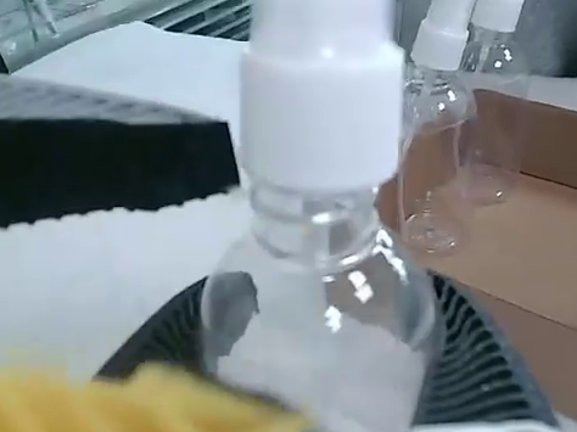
As for pixel x=377, y=158 and pixel x=110, y=314, the farther away is pixel x=110, y=314.
In camera coordinates, pixel x=549, y=349 has a depth of 8.3 in.
Comparing pixel x=133, y=371 with pixel x=110, y=319, the object at greater depth is pixel x=110, y=319.
Measured point to point, pixel x=110, y=319 and pixel x=377, y=158 are 10.4 in apart.
Straight-line distance, pixel x=110, y=314 to pixel x=509, y=44: 10.5 in.
The range offset of pixel x=509, y=44 beyond pixel x=332, y=236 is 8.2 in.
Taking depth into account, pixel x=332, y=236 and pixel x=133, y=371 are 1.5 in apart.
